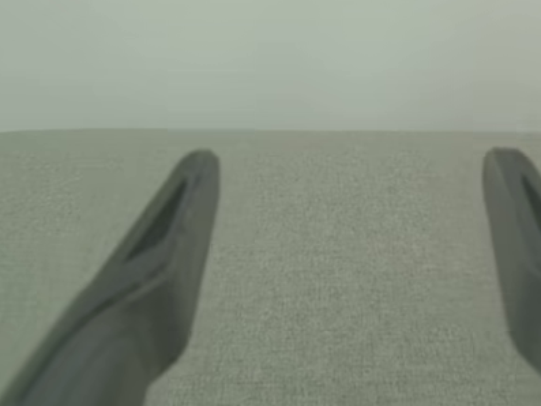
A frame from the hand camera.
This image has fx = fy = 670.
Seen from the camera, the spot at (341, 30) lies at a depth of sixty-one centimetres.
Between the spot at (277, 2) and the spot at (389, 271), the greater distance from the camera belongs to the spot at (277, 2).
The z-distance from the camera to the spot at (372, 380) is twenty-seven centimetres.
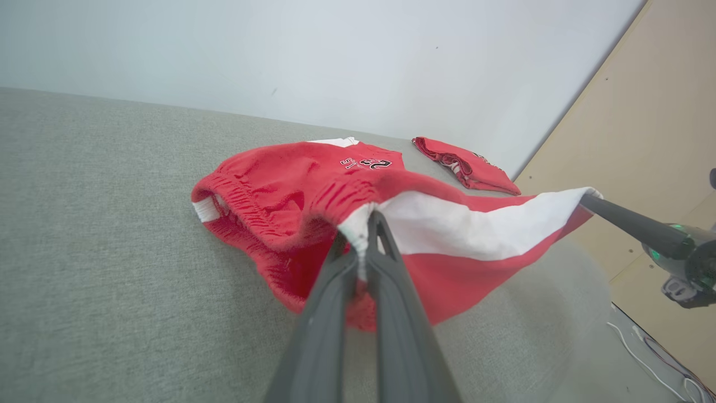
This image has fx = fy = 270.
Seen from the camera, the spot at (634, 131) lies at a depth of ninety-two centimetres.
Between the spot at (584, 265) and the spot at (75, 224), the greater distance from the camera belongs to the spot at (584, 265).
The z-distance from the camera to the spot at (269, 329) is eighteen centimetres.
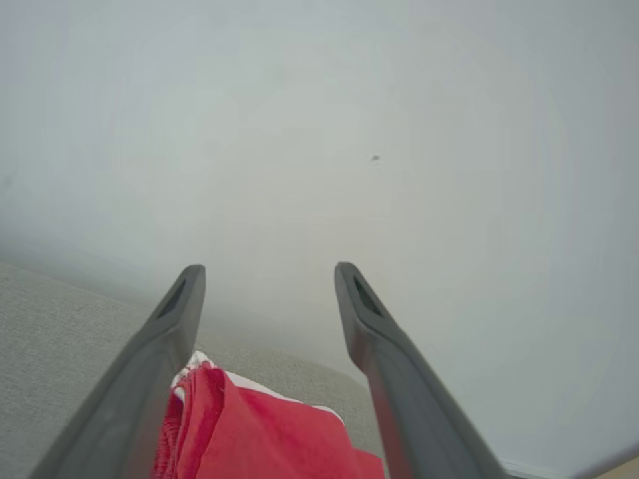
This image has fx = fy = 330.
Seen from the camera, the pale plain wall at (282, 100) lies at a depth of thirty-three centimetres.
Between the spot at (490, 232) and the spot at (588, 64), the greater distance from the camera belongs to the spot at (490, 232).
The z-distance from the camera to the spot at (3, 86) is thirty centimetres.
